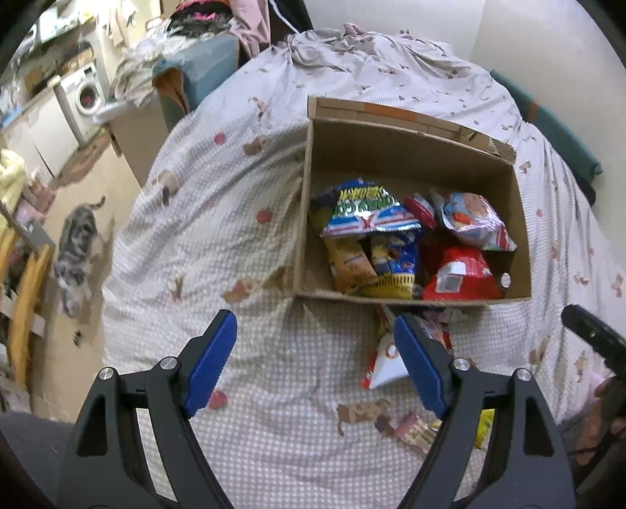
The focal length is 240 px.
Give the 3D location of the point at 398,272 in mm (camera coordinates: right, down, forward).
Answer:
(91, 23, 251)

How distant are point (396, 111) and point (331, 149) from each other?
205 millimetres

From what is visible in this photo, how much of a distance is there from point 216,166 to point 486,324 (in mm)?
475

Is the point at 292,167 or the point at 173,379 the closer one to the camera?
the point at 173,379

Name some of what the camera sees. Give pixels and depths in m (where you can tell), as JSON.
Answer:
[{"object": "blue-green bag", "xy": [364, 210], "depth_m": 0.252}, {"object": "red bag", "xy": [462, 274], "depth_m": 0.233}, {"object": "open cardboard box", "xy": [407, 157], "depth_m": 0.278}, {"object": "washing machine", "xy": [84, 100]}, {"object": "grey cat", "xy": [76, 251]}]

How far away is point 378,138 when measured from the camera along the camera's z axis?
0.825 ft

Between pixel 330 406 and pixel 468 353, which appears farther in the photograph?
pixel 468 353

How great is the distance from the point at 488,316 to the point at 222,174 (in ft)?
1.510

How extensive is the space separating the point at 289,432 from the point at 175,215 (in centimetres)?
32.3

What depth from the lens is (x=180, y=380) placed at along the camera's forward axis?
65 mm

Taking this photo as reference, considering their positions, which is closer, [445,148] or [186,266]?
[445,148]

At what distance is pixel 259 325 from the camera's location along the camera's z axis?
0.808 feet

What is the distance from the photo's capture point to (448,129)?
1.223 ft

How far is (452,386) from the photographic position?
2.57 inches

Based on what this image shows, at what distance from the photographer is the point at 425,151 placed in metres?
0.260

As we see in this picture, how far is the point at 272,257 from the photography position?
0.990ft

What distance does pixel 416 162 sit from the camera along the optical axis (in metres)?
0.285

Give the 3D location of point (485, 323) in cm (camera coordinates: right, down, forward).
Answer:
(24.0, 10.1, 26.4)
